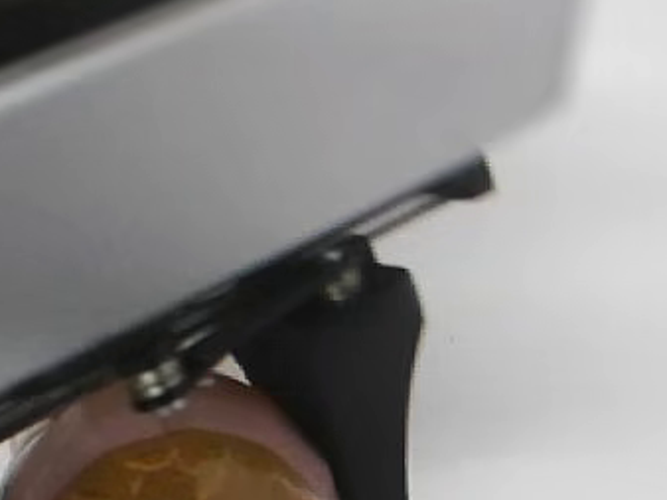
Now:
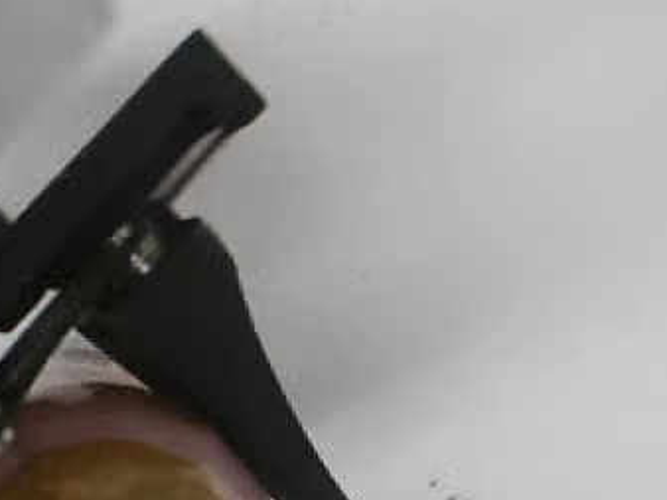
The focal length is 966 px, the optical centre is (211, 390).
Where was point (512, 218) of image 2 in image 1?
[574, 363]
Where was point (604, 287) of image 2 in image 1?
[629, 460]
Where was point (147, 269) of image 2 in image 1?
[339, 299]
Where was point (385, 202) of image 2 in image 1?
[468, 302]
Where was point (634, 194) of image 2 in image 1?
out of view
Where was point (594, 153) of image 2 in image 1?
out of view
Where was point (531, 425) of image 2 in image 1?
out of view
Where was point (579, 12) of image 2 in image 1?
out of view
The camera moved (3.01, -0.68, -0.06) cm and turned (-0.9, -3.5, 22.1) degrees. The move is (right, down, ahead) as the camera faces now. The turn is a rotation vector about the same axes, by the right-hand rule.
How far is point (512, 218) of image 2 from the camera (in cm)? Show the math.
In image 1: (574, 363)
Lens distortion: small
Corrected for the turn = (574, 363) rotated by (0.9, 3.5, -22.1) degrees = (601, 198)
Shift in x = 601 − 512 = 89 px
Pixels from centre = 601 − 211 = 390 px
Depth = (focal length × move right − pixels from centre × move ahead) / shift = (966 × 3.01 − 390 × (-0.06)) / 89 = (2907.66 − (-23.4)) / 89 = 2931.06 / 89 = 32.9 cm
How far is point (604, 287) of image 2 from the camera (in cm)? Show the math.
In image 1: (629, 460)
Lens distortion: small
Corrected for the turn = (629, 460) rotated by (0.9, 3.5, -22.1) degrees = (692, 268)
Shift in x = 692 − 604 = 88 px
Pixels from centre = 692 − 211 = 481 px
Depth = (focal length × move right − pixels from centre × move ahead) / shift = (966 × 3.01 − 481 × (-0.06)) / 88 = (2907.66 − (-28.86)) / 88 = 2936.52 / 88 = 33.4 cm
